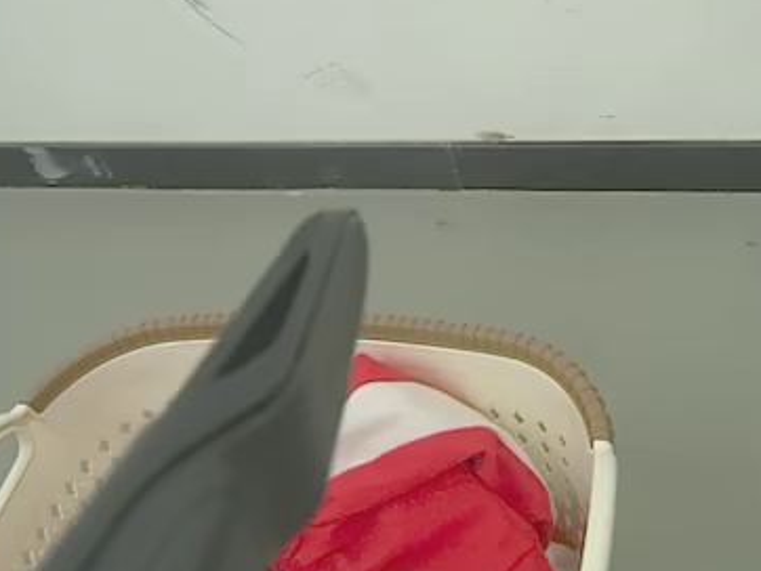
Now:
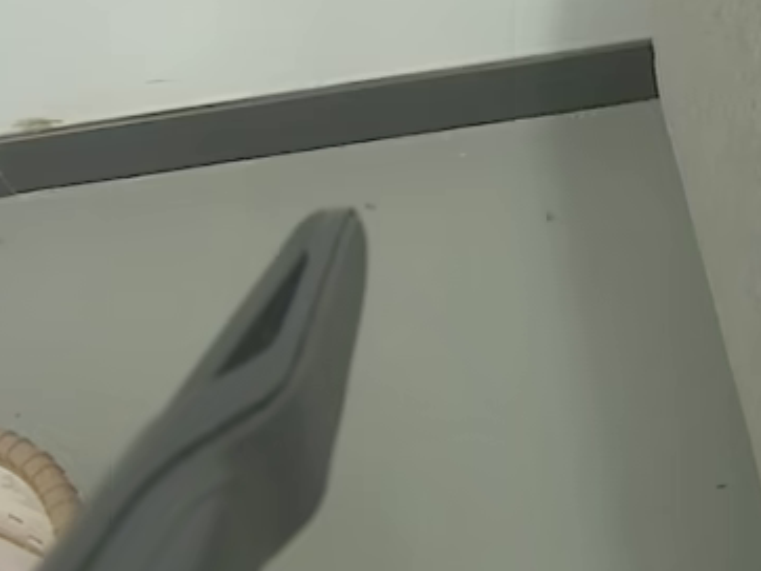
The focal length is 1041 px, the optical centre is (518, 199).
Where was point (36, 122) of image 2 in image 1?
[495, 135]
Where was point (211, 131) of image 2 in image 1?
[629, 163]
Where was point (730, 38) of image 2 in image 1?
out of view
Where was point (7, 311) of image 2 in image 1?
[453, 280]
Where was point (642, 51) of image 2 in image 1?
out of view
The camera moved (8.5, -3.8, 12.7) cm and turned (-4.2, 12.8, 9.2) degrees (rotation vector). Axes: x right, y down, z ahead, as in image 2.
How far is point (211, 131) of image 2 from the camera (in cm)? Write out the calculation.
Same point in image 1: (629, 163)
Lens distortion: small
Corrected for the turn = (629, 163) rotated by (4.2, -12.8, -9.2) degrees = (383, 87)
Shift in x = 383 - 211 = 172 px
Pixels from centre = 383 - 518 = -135 px
Depth = (focal length × move right - pixels from centre × move ahead) / shift = (1041 × 8.5 - (-135) × 12.7) / 172 = (8848.5 - (-1714.5)) / 172 = 10563 / 172 = 61.4 cm
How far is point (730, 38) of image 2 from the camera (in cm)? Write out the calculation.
Same point in image 1: out of view, so can't triangulate
Depth ≈ 29.4 cm
